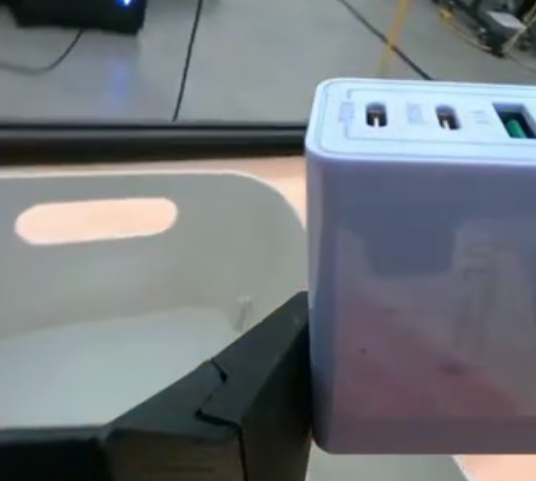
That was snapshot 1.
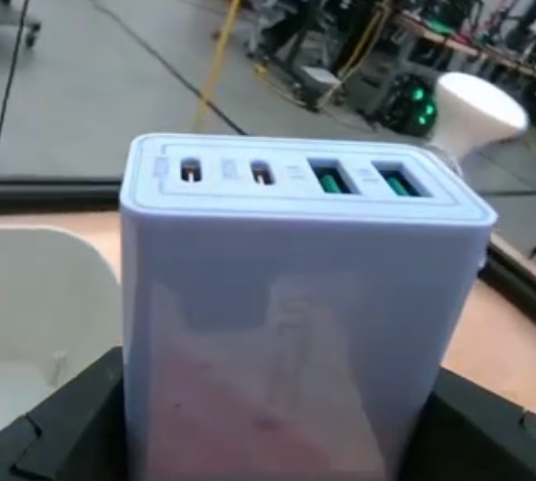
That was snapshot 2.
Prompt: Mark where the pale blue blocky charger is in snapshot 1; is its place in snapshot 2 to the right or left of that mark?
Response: Left.

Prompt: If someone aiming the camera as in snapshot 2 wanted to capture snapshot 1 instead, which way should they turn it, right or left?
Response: Left.

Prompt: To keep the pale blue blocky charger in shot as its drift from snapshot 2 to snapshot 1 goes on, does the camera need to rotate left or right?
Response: Right.

